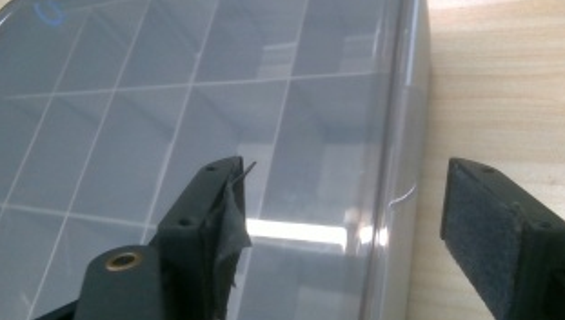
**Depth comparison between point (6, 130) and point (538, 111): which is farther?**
point (6, 130)

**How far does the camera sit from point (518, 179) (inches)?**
6.8 inches

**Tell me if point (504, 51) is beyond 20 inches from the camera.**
no

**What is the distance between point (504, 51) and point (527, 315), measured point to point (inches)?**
6.4 inches

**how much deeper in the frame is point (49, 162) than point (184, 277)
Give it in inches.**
7.3 inches

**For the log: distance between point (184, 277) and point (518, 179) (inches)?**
6.3 inches

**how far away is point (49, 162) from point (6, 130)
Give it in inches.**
2.1 inches

